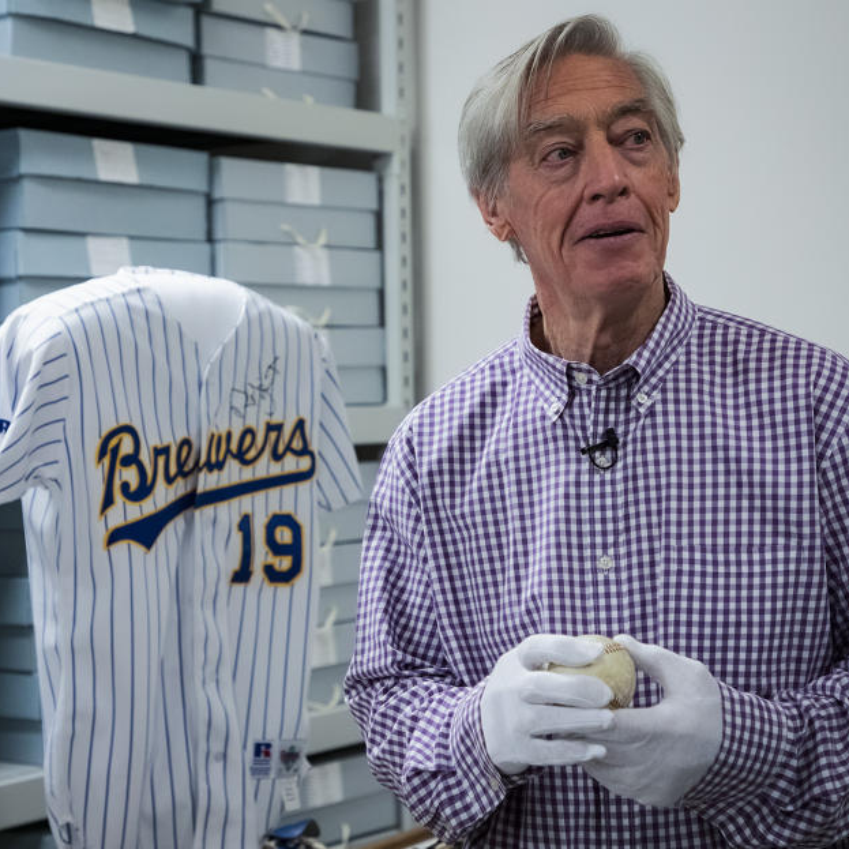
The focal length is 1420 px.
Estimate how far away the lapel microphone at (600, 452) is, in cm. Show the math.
Opposite edges: (589, 462), (619, 438)
Real span parallel to the image plane ≈ 3.5 cm
Span in pixels = sqrt((619 - 589)^2 + (462 - 438)^2) = 38 px
Depth = focal length * real span / span in pixels = 1420 * 3.5 / 38 = 130.8 cm
